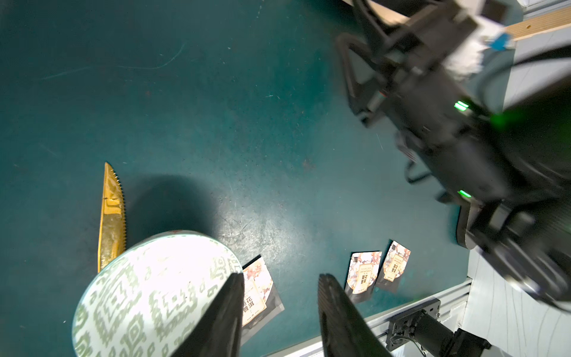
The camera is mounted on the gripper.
1. Estimate how much forward motion is left before the fingertips draw level with the gold serrated knife.
approx. 7.6cm
2. The gripper must shift which way to line up with the gold serrated knife, left or right?
left
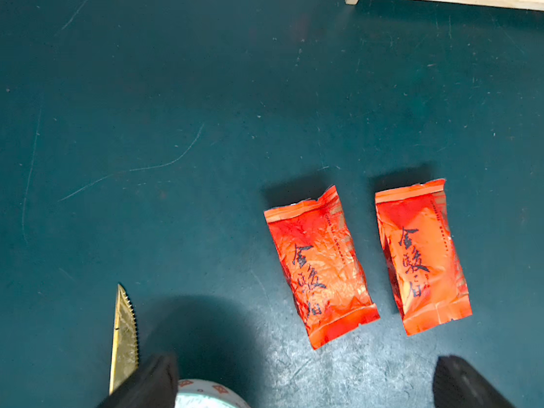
3. Estimate how much forward motion is left before the fingertips draw level with the red sachet at x=309, y=231.
approx. 12.7cm
4. The gripper must shift which way to line up with the gold knife, left or right?
left
